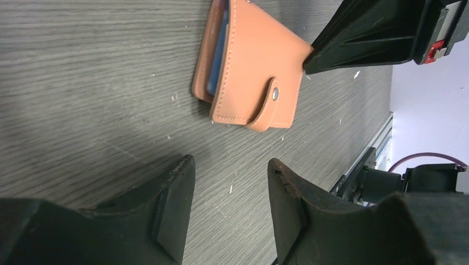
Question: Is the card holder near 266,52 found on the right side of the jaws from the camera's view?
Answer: Yes

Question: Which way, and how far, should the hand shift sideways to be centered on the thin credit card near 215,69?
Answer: 0.9 cm to the left

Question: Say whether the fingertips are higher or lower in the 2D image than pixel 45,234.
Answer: Higher

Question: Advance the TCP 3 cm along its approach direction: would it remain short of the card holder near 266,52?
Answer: Yes

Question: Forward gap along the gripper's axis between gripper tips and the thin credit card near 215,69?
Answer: 4.1 cm

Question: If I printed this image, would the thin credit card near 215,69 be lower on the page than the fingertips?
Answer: No

